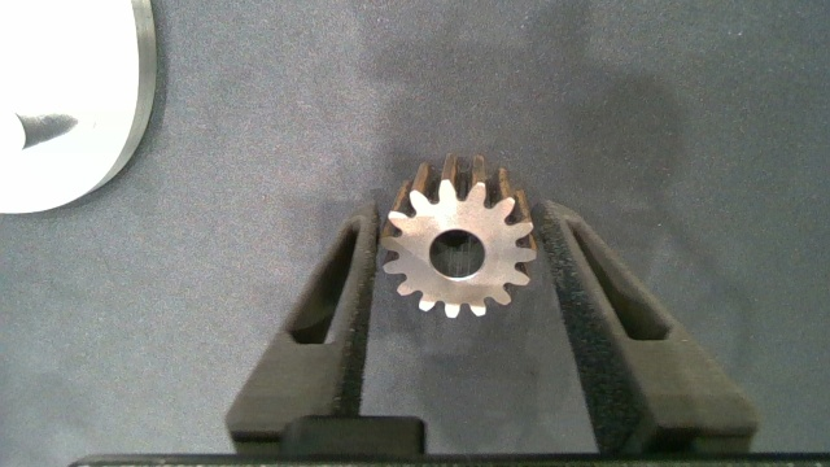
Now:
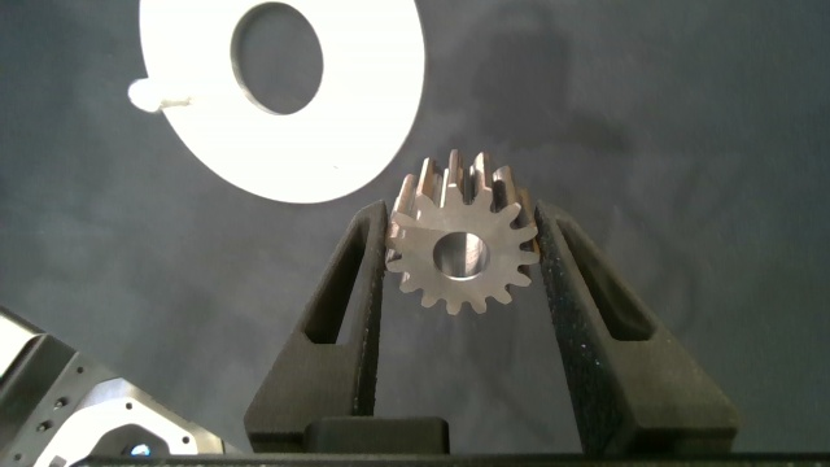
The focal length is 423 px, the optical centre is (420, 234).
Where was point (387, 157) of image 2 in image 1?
[123, 123]
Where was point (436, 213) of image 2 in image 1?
moved
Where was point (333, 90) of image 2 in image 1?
out of view
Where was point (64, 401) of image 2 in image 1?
out of view
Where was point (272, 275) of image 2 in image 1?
[59, 316]
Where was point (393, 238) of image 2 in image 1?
moved
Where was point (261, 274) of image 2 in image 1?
[43, 316]
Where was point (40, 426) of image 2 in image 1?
out of view
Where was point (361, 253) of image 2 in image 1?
on the gripper
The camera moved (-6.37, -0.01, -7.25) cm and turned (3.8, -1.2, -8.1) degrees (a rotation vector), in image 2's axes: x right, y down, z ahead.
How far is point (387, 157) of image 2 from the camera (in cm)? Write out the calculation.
Same point in image 1: (123, 123)
Lens distortion: small
With the camera's turn undone = (123, 123) rotated by (-3.8, 1.2, 8.1) degrees = (157, 115)
Disparity in x = 157 − 387 = -230 px
Pixels from centre = 157 − 420 = -263 px
Depth = (focal length × move right − pixels from centre × move ahead) / disparity = (423 × (-6.37) − (-263) × (-7.25)) / (-230) = (-2694.51 − 1906.75) / (-230) = -4601.26 / (-230) = 20.0 cm
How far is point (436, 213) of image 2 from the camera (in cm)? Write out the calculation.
Same point in image 1: it moved, so can't triangulate
Estimated depth ≈ 10.7 cm
